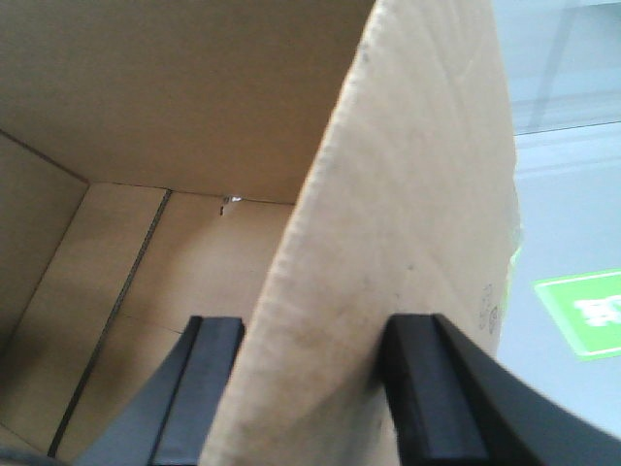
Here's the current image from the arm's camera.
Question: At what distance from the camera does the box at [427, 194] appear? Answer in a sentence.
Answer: Seen from the camera, the box at [427, 194] lies at a depth of 12.0 centimetres.

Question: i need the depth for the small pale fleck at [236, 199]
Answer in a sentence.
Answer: The camera sees the small pale fleck at [236, 199] at a depth of 39.2 centimetres.

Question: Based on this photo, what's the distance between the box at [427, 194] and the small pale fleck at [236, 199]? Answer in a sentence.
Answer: The actual distance between the box at [427, 194] and the small pale fleck at [236, 199] is close to 28.7 centimetres.

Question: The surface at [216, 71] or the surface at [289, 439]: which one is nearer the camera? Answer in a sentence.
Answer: Between the surface at [216, 71] and the surface at [289, 439], the one that comes first in depth is the surface at [289, 439].

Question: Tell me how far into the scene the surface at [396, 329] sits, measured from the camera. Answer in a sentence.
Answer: Seen from the camera, the surface at [396, 329] lies at a depth of 9.7 centimetres.

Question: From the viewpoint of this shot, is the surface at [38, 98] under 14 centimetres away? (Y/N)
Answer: N

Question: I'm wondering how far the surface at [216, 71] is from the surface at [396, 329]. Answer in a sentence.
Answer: In the real scene, the surface at [396, 329] and the surface at [216, 71] are separated by 18.6 centimetres, point to point.

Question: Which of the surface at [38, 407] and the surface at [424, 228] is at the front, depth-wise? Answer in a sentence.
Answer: Of the two, the surface at [38, 407] and the surface at [424, 228], the one nearest the camera is the surface at [424, 228].

